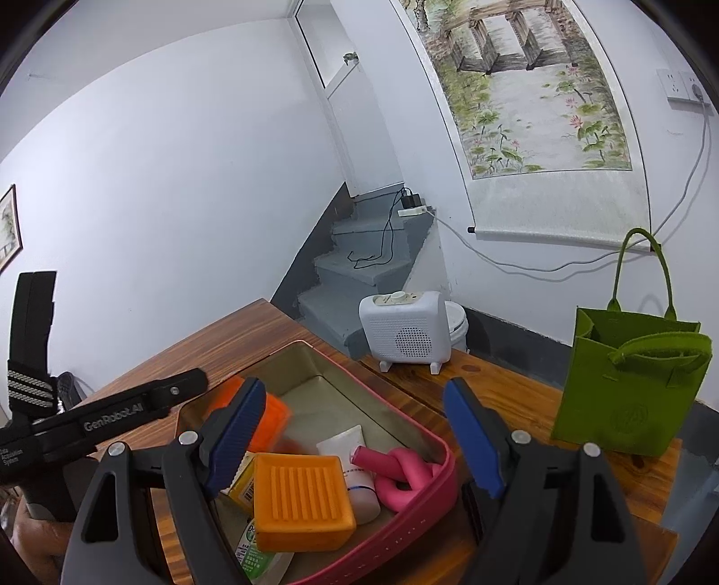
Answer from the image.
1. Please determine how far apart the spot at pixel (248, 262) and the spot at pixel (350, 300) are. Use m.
I get 0.800 meters.
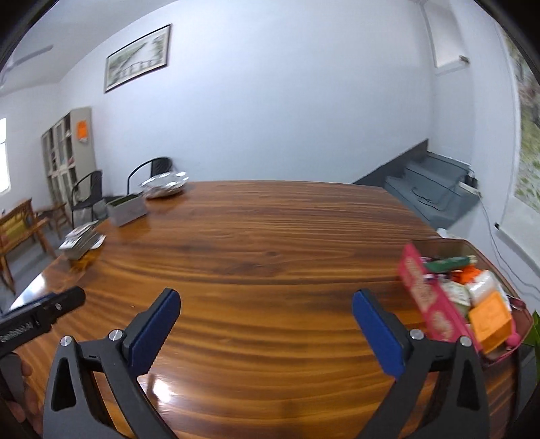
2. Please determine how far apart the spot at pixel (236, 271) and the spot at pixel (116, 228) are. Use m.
I get 0.403 meters.
